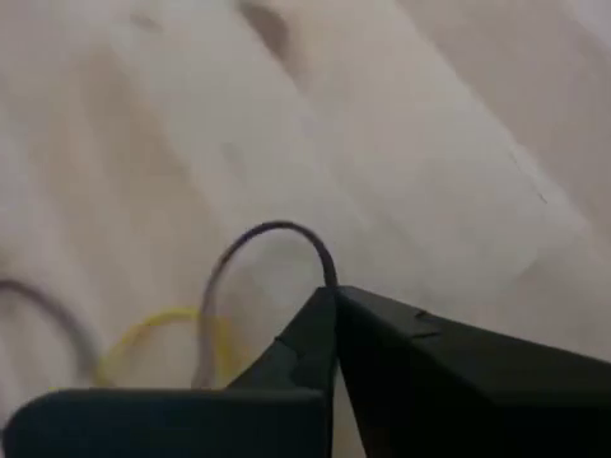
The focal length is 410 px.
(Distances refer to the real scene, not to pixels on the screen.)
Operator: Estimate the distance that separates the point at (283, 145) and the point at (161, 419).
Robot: I'd say 10 cm.
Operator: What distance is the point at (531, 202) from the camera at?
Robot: It's roughly 12 cm from the lens.
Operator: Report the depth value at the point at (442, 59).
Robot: About 13 cm.
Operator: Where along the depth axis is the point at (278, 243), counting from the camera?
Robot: 12 cm, roughly.
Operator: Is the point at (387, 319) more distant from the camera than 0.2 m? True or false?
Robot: False
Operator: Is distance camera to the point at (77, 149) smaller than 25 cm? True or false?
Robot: True
